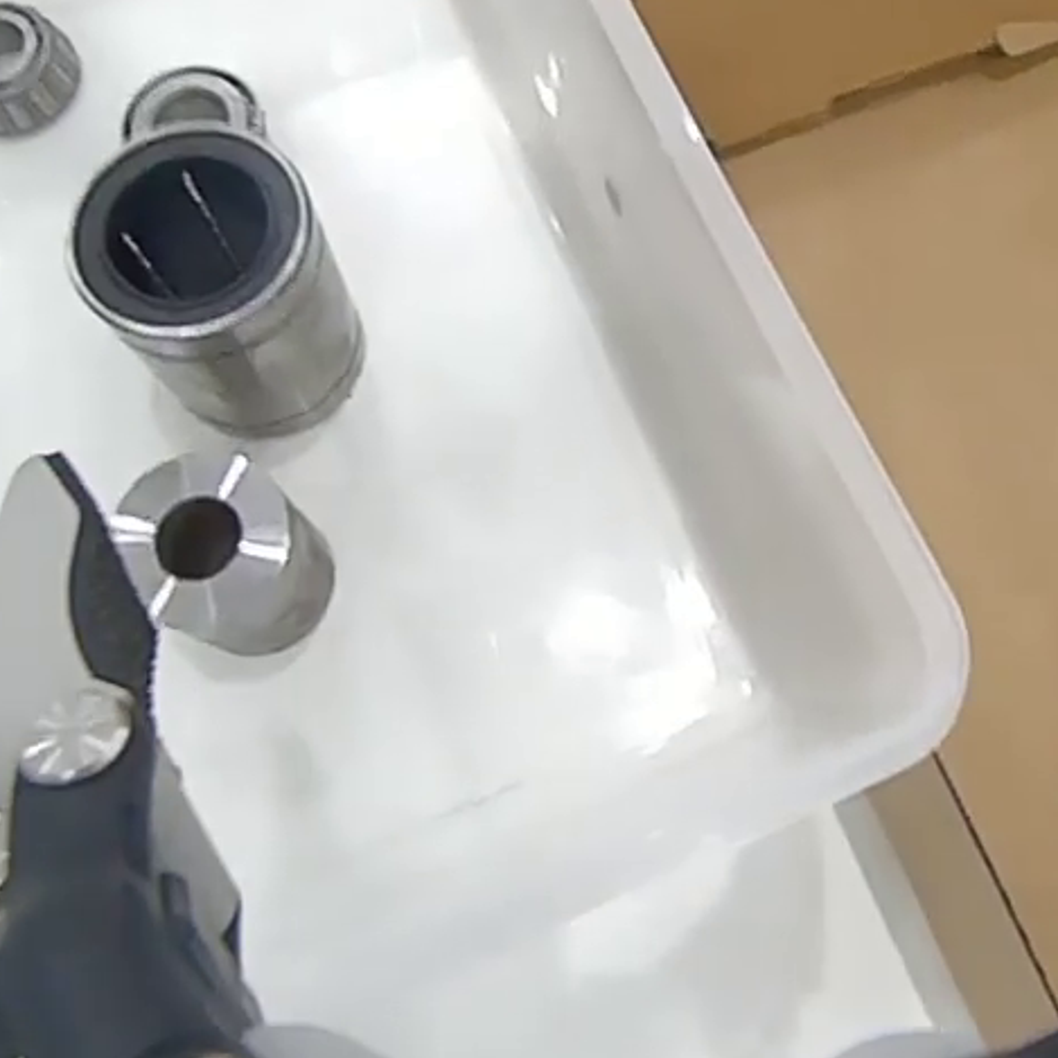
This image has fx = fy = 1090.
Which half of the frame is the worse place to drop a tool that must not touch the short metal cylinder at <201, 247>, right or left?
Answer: left
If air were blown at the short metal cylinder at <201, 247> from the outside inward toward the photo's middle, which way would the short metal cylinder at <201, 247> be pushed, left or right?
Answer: right
